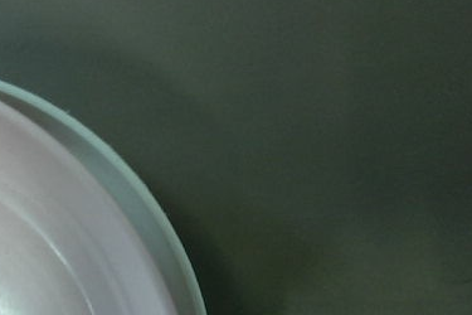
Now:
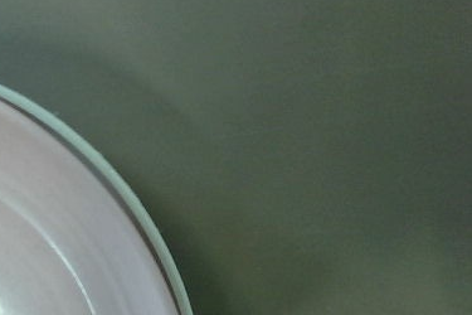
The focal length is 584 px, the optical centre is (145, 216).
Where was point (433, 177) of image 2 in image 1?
[417, 160]
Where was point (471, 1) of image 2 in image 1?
out of view
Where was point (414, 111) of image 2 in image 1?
[397, 100]
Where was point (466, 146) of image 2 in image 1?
[445, 131]
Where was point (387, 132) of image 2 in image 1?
[372, 121]
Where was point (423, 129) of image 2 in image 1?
[405, 116]
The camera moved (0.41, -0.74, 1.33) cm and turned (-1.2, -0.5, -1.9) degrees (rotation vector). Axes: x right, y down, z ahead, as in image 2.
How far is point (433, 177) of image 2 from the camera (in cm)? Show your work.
In image 1: (417, 160)
Lens distortion: small
Without the rotation = (417, 160) rotated by (1.2, 0.5, 1.9) degrees = (426, 157)
Disparity in y = 157 - 177 = -20 px
Pixels from centre = 157 - 216 = -59 px
Depth = (focal length * move down - pixels from centre * move ahead) / disparity = (584 * (-0.74) - (-59) * 1.33) / (-20) = (-432.16 - (-78.47)) / (-20) = -353.69 / (-20) = 17.7 cm
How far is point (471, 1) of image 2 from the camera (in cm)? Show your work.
In image 1: out of view, so can't triangulate
Estimated depth: about 16.3 cm
